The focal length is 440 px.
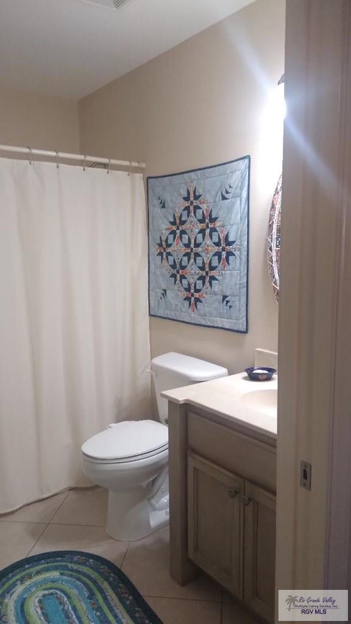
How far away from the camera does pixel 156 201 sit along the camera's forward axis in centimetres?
241

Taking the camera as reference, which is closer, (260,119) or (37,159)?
(260,119)

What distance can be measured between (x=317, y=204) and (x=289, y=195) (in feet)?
0.22

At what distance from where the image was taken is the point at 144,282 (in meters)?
2.54

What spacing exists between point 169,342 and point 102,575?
1158 mm

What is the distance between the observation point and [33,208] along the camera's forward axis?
2160 millimetres

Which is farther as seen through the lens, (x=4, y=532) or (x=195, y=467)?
(x=4, y=532)

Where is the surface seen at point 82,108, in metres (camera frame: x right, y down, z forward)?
(-0.62, -1.35, 2.94)

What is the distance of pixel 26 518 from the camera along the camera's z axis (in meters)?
2.17

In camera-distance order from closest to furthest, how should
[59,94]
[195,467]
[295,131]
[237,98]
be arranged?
[295,131]
[195,467]
[237,98]
[59,94]

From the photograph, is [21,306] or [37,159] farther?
[37,159]

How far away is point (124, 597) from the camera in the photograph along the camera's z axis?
165cm

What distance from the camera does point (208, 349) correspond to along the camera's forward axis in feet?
7.21

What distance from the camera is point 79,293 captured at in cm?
233

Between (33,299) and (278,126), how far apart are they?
1.39 meters

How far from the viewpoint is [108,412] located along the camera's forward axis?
8.20ft

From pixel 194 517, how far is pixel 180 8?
2.05 m

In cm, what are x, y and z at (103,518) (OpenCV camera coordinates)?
(-35, 100, 214)

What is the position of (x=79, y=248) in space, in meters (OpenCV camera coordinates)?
(-0.50, -0.33, 2.31)

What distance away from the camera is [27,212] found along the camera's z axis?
2154mm

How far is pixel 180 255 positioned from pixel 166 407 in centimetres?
78

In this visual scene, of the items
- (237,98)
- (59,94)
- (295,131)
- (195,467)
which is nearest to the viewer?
(295,131)

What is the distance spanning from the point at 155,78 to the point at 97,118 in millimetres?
618
